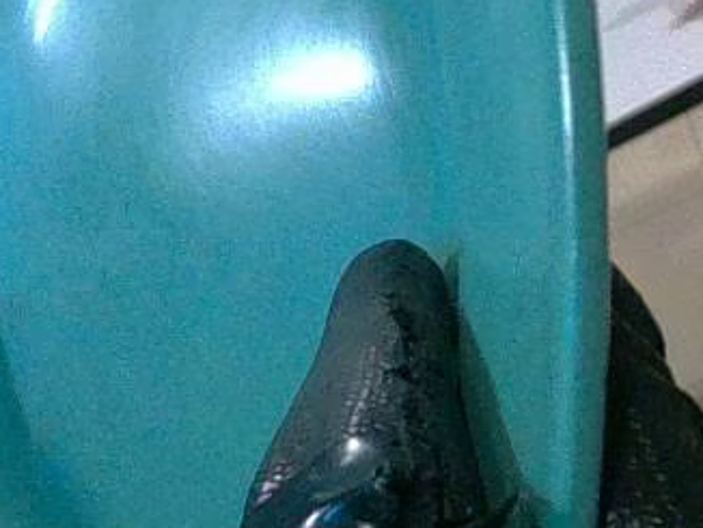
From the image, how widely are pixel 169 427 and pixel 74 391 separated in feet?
0.097

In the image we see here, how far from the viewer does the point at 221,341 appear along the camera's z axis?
0.124m

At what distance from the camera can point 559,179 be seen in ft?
0.197

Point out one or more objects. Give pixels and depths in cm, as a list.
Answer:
- teal plate (218, 119): 12.4 cm

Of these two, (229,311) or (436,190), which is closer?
(436,190)

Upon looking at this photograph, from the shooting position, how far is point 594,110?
5.9 cm

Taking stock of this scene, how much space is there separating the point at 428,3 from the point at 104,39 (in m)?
0.078

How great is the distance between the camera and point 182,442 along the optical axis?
131 millimetres

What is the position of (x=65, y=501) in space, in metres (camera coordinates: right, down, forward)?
(-0.049, 0.040, 0.156)

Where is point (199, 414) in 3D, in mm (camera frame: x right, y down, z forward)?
(-21, 21, 128)

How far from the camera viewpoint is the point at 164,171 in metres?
0.133

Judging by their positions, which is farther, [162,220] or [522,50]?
[162,220]

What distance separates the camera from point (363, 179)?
0.104 metres

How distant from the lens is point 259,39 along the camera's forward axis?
118 millimetres

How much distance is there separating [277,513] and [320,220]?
5.1 cm

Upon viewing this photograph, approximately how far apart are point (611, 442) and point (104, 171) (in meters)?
0.105

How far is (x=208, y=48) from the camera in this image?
12.6cm

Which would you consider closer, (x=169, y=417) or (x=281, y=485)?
(x=281, y=485)
